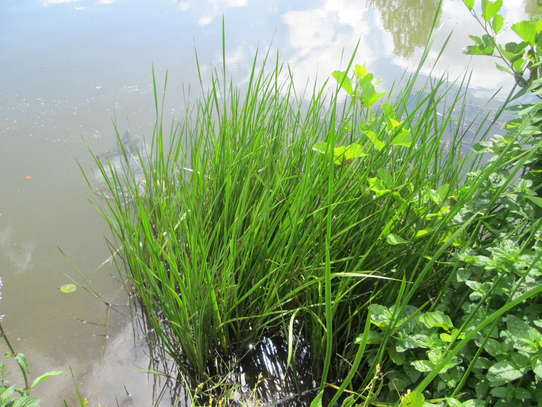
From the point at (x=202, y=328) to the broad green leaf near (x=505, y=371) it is 628 millimetres.
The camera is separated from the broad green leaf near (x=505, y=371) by 685 millimetres.
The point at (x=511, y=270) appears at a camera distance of 753 millimetres.
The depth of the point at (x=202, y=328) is 988 millimetres.
